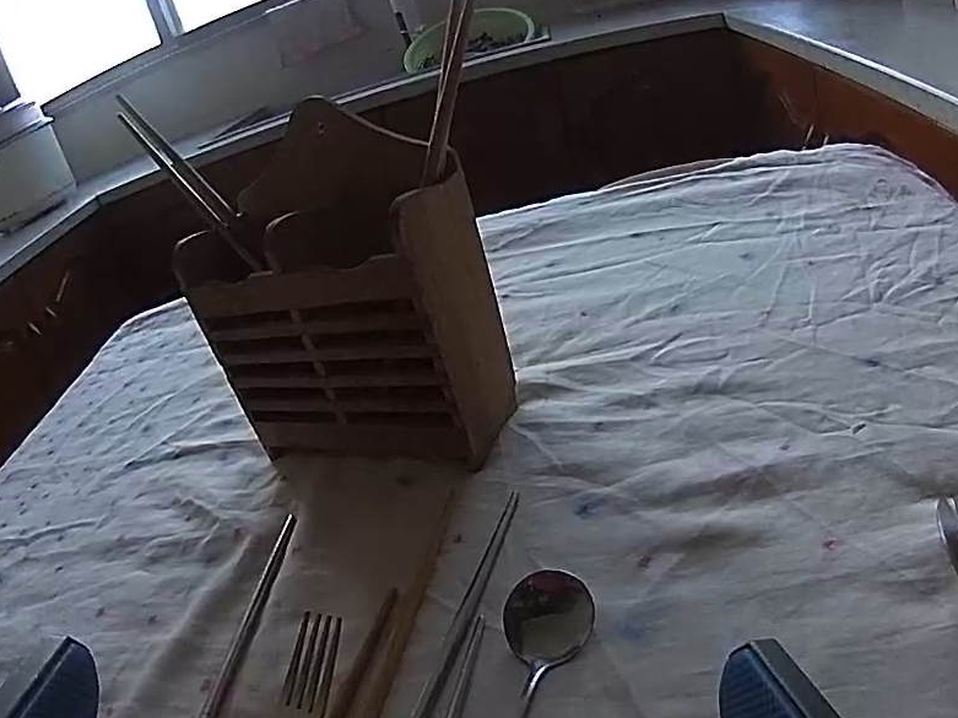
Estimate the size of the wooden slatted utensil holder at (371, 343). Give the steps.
Actual size ≈ 18.8 cm
Edge pixels: (291, 119), (383, 455)
Size in pixels = √((383 - 291)² + (455 - 119)²) = 348 px
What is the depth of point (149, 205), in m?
1.623
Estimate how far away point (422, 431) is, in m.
0.381
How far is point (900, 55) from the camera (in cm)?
63.6
